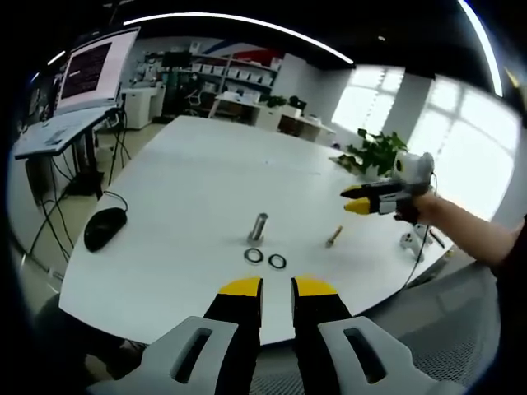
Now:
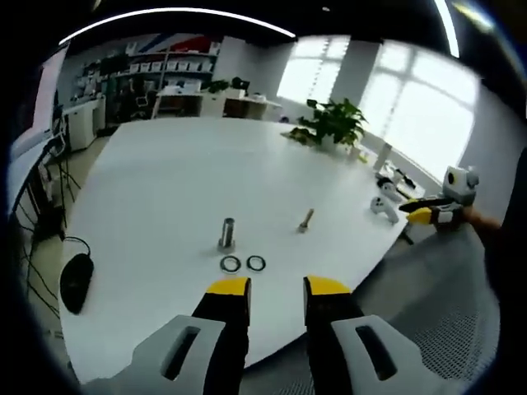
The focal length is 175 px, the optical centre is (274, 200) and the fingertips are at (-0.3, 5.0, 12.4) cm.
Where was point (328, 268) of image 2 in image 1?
[345, 285]
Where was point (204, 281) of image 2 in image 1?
[226, 265]
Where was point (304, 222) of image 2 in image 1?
[331, 238]
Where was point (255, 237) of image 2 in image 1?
[283, 239]
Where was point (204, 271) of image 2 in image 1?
[228, 257]
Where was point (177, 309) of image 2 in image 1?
[193, 285]
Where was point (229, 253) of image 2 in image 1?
[255, 245]
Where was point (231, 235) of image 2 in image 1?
[261, 230]
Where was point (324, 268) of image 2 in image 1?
[339, 283]
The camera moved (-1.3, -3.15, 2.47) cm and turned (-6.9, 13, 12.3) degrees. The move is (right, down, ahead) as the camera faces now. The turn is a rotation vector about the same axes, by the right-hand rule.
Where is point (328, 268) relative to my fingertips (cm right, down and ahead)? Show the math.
In image 1: (345, 285)
Lens distortion: too large to triangulate
Depth: about 32.0 cm
Right of the camera: about 10.9 cm
Down from the camera: about 13.7 cm
From the fingertips = (right, down, depth) - fingertips = (10.9, 13.7, 32.0) - (-0.3, 5.0, 12.4) = (11.2, 8.7, 19.6) cm
Between the fingers? no
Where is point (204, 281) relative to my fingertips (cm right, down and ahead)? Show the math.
In image 1: (226, 265)
Lens distortion: too large to triangulate
Depth: about 23.6 cm
Right of the camera: about -10.9 cm
Down from the camera: about 12.5 cm
From the fingertips = (right, down, depth) - fingertips = (-10.9, 12.5, 23.6) - (-0.3, 5.0, 12.4) = (-10.6, 7.5, 11.2) cm
Between the fingers? no
